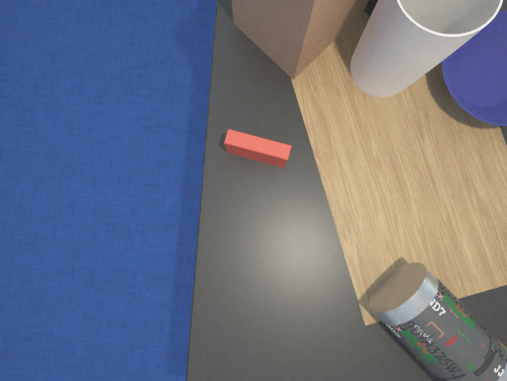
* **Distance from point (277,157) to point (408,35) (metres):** 0.147
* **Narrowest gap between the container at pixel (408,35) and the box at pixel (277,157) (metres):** 0.113
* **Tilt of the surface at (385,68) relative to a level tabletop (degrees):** 87
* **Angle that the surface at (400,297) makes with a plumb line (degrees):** 0
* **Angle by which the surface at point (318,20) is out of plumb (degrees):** 0
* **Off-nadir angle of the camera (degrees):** 6
